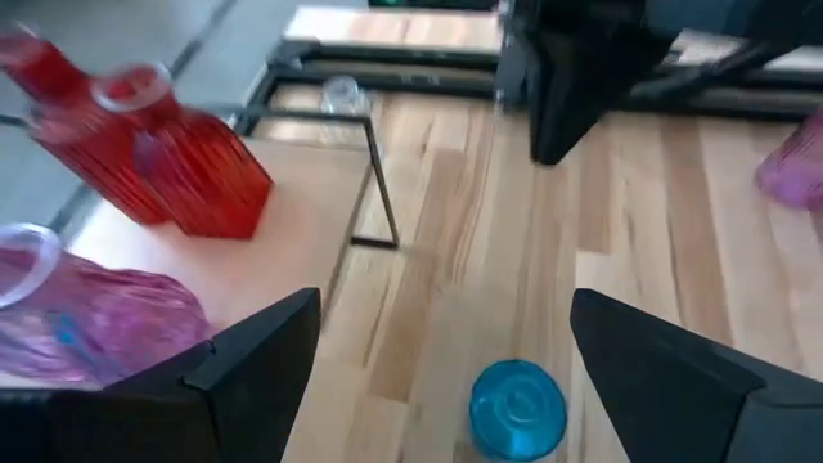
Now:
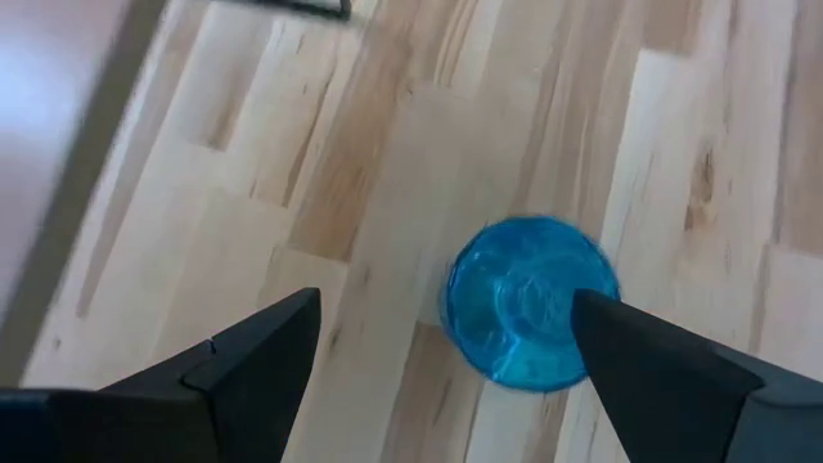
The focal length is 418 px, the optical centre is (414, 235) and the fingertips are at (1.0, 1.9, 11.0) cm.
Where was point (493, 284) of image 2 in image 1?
[493, 399]
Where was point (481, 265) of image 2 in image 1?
[486, 387]
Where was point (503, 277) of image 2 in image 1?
[499, 393]
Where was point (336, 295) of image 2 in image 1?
[400, 425]
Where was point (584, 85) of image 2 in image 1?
[545, 277]
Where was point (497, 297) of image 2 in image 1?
[496, 407]
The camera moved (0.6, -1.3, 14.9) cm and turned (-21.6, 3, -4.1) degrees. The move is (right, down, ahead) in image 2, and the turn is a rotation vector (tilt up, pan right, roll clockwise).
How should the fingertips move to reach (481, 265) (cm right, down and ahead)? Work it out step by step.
Match in image 1: (486, 387)
Lens distortion: small, but the parallax is too slight for a reliable depth
Depth by eye: about 13.9 cm
Right of the camera = (x - centre x) * depth / focal length = (481 - 414) * 13.9 / 418 = 2.2 cm
Down from the camera = (y - centre y) * depth / focal length = (265 - 235) * 13.9 / 418 = 1.0 cm
From the fingertips = (right, down, depth) - fingertips = (2.2, 1.0, 13.9) - (1.0, 1.9, 11.0) = (1.2, -0.9, 2.9) cm
If I closed now, would that point be between the fingertips? no
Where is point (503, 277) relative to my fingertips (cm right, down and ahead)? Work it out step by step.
Match in image 1: (499, 393)
Lens distortion: too large to triangulate
Depth by eye: about 13.5 cm
Right of the camera = (x - centre x) * depth / focal length = (503 - 414) * 13.5 / 418 = 2.9 cm
Down from the camera = (y - centre y) * depth / focal length = (277 - 235) * 13.5 / 418 = 1.4 cm
From the fingertips = (right, down, depth) - fingertips = (2.9, 1.4, 13.5) - (1.0, 1.9, 11.0) = (1.9, -0.5, 2.5) cm
If I closed now, would that point be between the fingertips? no
